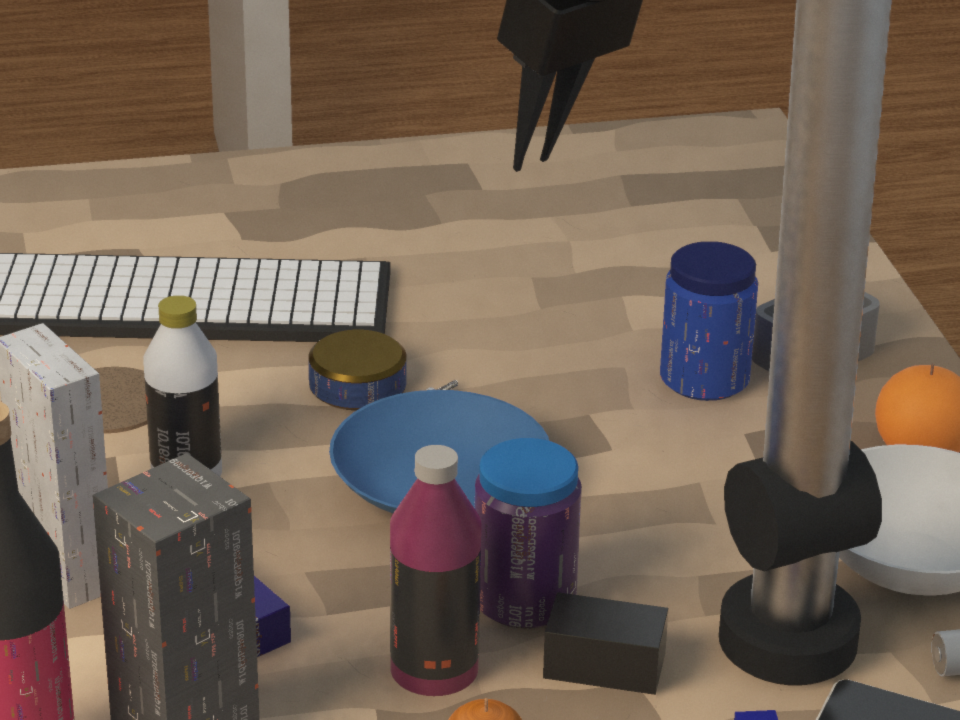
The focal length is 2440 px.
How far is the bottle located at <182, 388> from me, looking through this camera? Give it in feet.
6.4 ft
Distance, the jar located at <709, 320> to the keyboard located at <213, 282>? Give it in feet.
1.6 ft
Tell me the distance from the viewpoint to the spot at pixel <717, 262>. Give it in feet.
6.8 ft
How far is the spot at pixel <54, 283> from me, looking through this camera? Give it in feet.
7.3 ft
